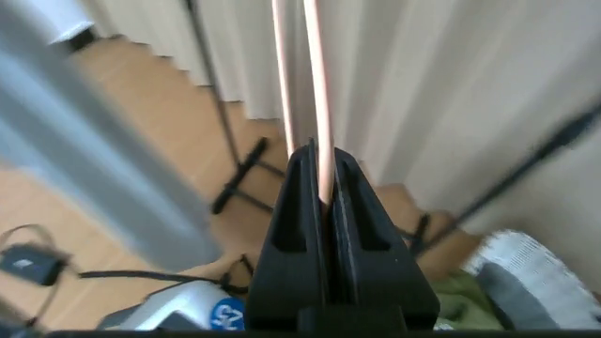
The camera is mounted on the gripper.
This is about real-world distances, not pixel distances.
### How far apart, point to point, are the spot at column 104, row 49 and the spot at column 78, row 224?
Approximately 0.945 m

### How far apart, point to point, are the spot at column 165, row 77 and the spot at column 159, row 288?
Approximately 0.973 m

### How far apart, point to point, are the spot at column 248, row 148 and the spot at column 454, row 165?
Approximately 0.785 m

### How far away from the viewer does the spot at column 454, row 165 sit?
Approximately 1.016 m

### How far does the spot at column 78, row 224 lie from the point of view of this shot?
Approximately 1.183 m

### How much distance separates the camera from the spot at column 165, row 77?
Approximately 1.485 m

### From this vantage point, how far off is the spot at column 104, row 49?
Approximately 1.585 m

